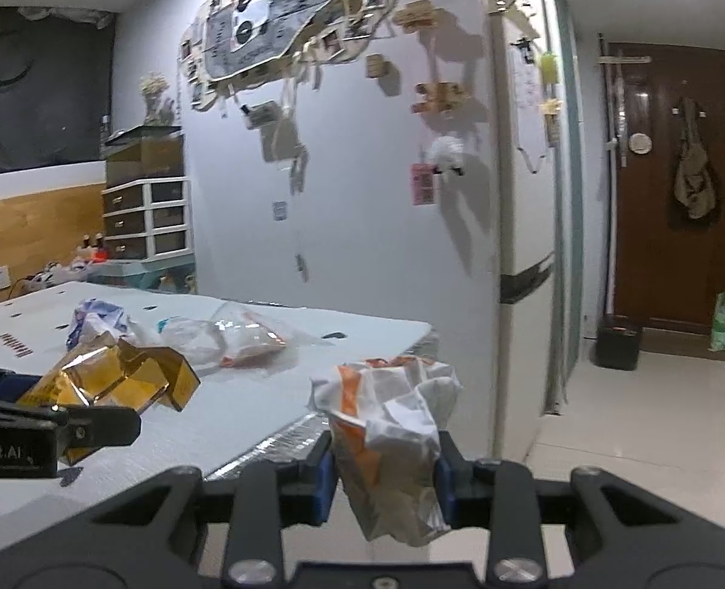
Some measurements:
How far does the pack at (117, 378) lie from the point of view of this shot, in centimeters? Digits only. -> 19.3
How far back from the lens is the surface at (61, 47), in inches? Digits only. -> 60.3
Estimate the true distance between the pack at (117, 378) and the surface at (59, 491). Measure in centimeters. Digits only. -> 12.9
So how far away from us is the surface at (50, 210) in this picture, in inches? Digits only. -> 62.2
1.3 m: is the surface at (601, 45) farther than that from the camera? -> yes
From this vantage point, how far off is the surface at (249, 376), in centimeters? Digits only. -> 42.4
